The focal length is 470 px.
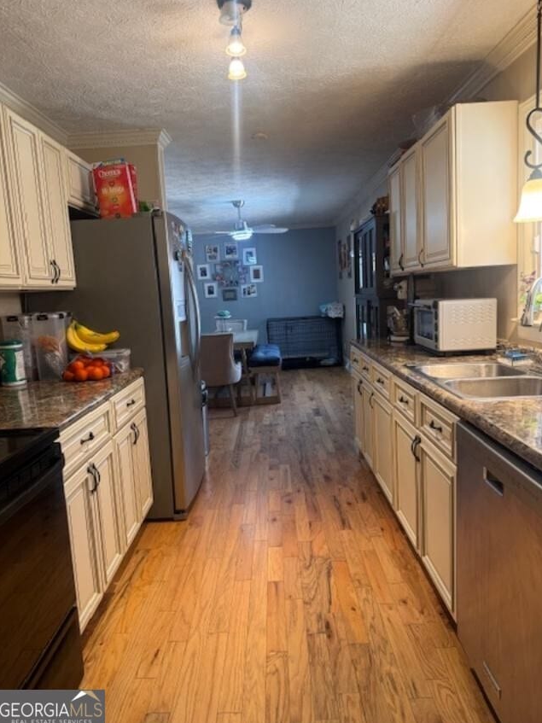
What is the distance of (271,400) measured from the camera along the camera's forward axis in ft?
18.5

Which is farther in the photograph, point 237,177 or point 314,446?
point 237,177

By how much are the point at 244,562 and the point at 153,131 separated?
2.83 m

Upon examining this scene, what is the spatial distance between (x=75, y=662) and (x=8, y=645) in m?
0.44

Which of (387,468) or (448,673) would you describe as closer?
(448,673)

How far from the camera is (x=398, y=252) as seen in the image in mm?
3235

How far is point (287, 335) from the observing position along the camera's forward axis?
8.33 m

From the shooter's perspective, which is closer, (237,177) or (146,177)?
(146,177)

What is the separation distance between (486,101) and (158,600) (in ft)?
9.84

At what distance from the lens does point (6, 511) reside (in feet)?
3.91

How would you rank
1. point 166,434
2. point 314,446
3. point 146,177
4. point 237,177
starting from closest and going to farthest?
point 166,434 < point 146,177 < point 314,446 < point 237,177

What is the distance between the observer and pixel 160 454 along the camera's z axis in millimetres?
2796

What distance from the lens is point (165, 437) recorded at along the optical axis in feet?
9.17

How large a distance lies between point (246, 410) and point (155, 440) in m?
2.60

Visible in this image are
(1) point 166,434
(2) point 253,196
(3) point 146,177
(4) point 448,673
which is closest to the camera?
(4) point 448,673

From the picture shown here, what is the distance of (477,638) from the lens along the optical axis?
1431 millimetres

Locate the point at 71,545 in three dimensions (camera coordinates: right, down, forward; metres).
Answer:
(-0.69, 0.63, 1.63)

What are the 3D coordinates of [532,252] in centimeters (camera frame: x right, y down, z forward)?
(124, -52, 224)

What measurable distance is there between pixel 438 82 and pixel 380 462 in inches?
88.6

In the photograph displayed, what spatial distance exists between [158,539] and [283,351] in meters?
5.89

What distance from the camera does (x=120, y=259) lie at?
2.63 m

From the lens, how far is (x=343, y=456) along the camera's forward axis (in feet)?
12.2

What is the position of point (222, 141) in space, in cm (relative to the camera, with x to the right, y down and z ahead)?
(-37, -166, 355)
